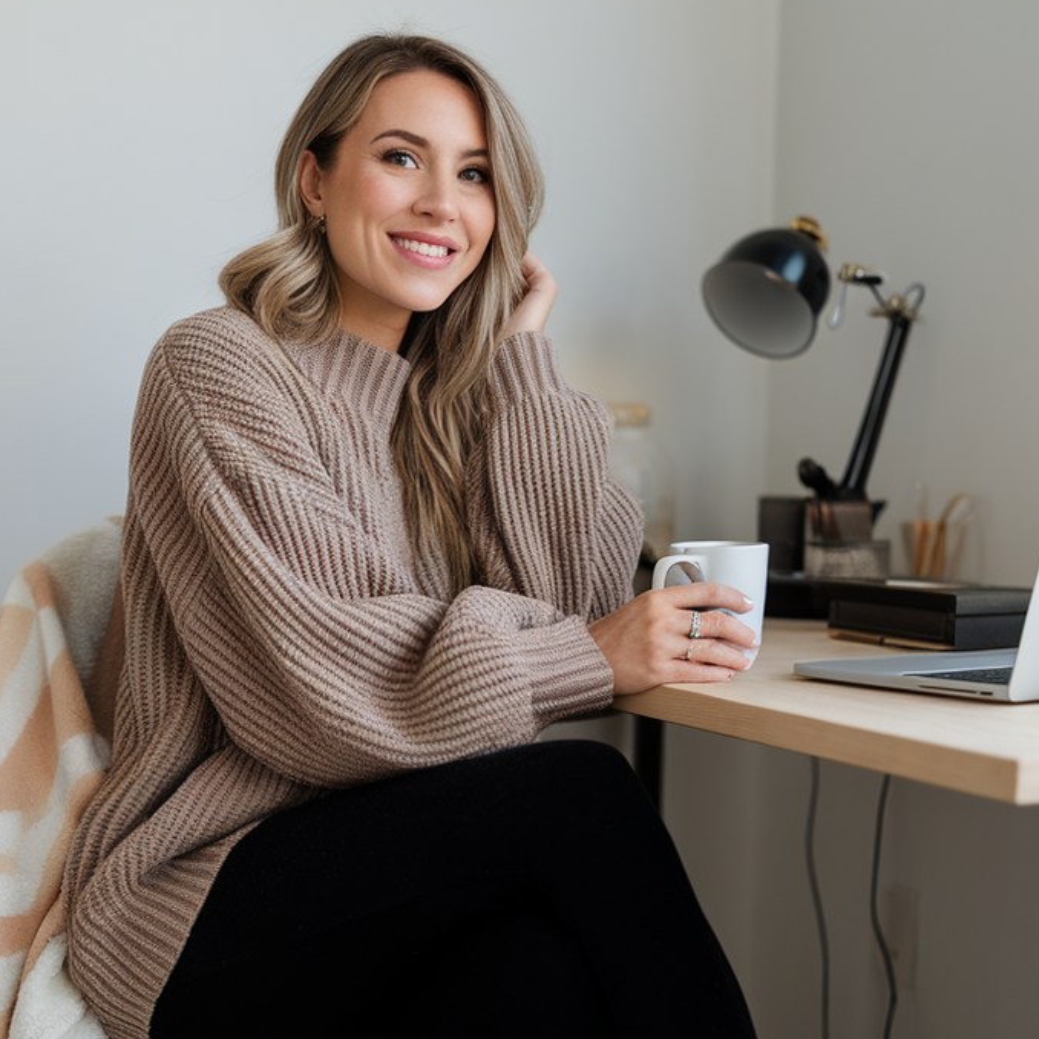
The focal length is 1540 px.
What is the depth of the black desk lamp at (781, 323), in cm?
168.9
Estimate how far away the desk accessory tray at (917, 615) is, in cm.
131.3
